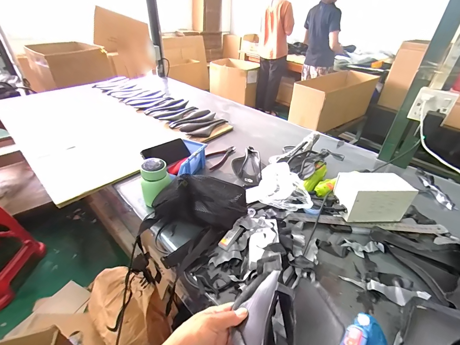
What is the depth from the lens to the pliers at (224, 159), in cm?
82.4
